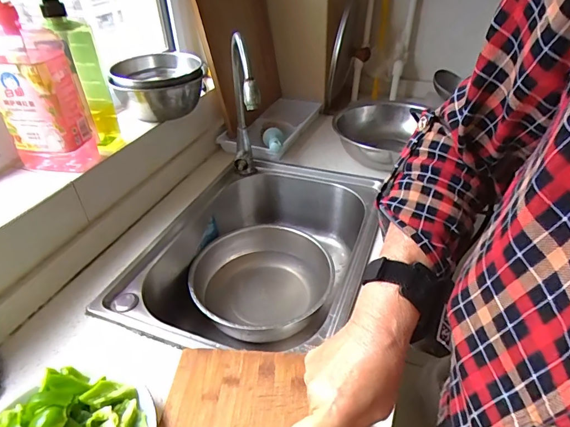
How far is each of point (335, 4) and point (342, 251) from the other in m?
0.636

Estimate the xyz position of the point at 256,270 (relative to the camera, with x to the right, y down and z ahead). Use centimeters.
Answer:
(-6.5, 12.7, 86.5)

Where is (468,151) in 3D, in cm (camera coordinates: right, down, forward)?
(15.2, -5.1, 32.2)

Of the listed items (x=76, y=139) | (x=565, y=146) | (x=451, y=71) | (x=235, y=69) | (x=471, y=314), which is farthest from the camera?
(x=451, y=71)

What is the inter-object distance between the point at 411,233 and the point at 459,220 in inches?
1.75

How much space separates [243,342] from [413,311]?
46.1 cm

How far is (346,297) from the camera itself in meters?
0.593

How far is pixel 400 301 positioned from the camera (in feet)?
1.062

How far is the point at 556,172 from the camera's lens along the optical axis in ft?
0.633

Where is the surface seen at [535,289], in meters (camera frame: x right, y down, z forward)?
(0.134, 0.041, 0.208)

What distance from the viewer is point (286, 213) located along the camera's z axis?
0.974 m

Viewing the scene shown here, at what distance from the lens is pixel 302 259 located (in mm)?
865

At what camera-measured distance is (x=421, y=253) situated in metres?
0.336

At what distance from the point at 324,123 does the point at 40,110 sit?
725 millimetres

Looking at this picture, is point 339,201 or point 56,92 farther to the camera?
point 339,201

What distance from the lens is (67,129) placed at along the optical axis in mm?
611

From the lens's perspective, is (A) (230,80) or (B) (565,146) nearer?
(B) (565,146)

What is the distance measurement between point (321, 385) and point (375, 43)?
3.476 ft

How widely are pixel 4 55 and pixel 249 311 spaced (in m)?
0.593

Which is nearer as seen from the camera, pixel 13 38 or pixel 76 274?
pixel 13 38

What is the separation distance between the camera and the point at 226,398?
45.5 centimetres

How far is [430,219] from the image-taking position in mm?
343

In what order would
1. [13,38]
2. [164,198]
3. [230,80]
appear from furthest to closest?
[230,80] → [164,198] → [13,38]
